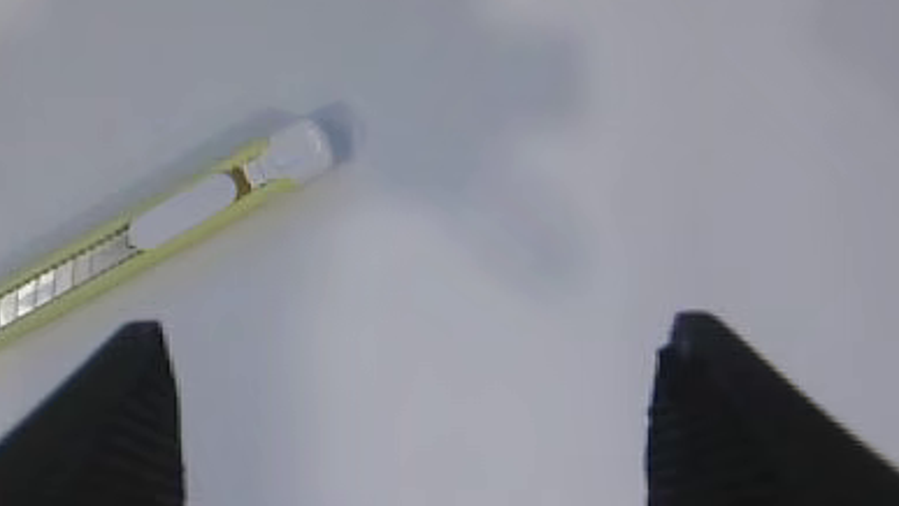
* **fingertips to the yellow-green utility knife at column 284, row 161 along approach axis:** 5.8 inches
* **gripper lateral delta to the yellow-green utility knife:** left by 1.1 inches
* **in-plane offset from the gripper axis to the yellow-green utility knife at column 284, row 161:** left by 1.1 inches; down by 2.1 inches
